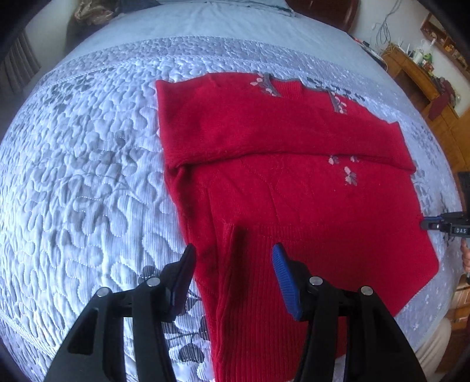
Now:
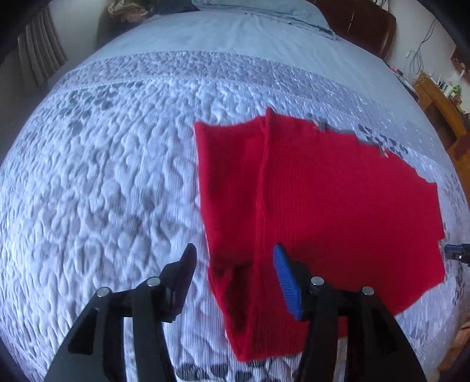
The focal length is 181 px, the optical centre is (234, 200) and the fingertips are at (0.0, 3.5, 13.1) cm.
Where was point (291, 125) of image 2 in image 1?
[235, 77]
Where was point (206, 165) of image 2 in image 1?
[163, 105]
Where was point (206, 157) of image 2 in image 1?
[164, 100]
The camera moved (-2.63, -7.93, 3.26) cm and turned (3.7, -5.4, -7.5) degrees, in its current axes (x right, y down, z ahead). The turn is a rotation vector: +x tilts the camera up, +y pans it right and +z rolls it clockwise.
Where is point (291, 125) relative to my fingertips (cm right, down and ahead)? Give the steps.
Same point in image 1: (235, 77)
Lens distortion: too large to triangulate
Depth ≈ 22.7 cm
Right of the camera ≈ 7.9 cm
Down from the camera ≈ -10.3 cm
From the fingertips = (right, down, depth) − fingertips = (7.9, -10.3, 22.7) − (0.0, 3.5, 13.1) = (7.9, -13.8, 9.6) cm
Would closing now pinch that exact spot? no
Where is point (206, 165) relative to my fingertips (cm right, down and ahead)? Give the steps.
Same point in image 1: (163, 105)
Lens distortion: too large to triangulate
Depth ≈ 16.8 cm
Right of the camera = (x − centre x) × depth / focal length = (206 − 234) × 16.8 / 181 = -2.6 cm
Down from the camera = (y − centre y) × depth / focal length = (165 − 200) × 16.8 / 181 = -3.2 cm
From the fingertips = (right, down, depth) − fingertips = (-2.6, -3.2, 16.8) − (0.0, 3.5, 13.1) = (-2.6, -6.7, 3.7) cm
Would closing now pinch that exact spot? no
